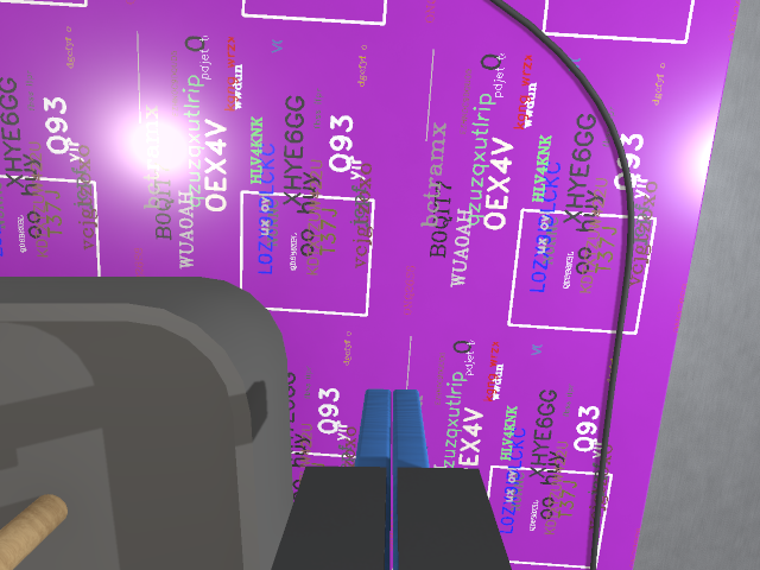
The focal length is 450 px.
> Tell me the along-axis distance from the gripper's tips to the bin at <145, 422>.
9.1 centimeters.
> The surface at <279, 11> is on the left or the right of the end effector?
Left.
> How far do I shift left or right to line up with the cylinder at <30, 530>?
20.9 centimeters left.
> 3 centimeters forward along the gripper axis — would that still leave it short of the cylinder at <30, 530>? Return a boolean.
True
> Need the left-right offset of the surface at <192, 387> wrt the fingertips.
12.0 centimeters left.
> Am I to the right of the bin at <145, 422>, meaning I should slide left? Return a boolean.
True
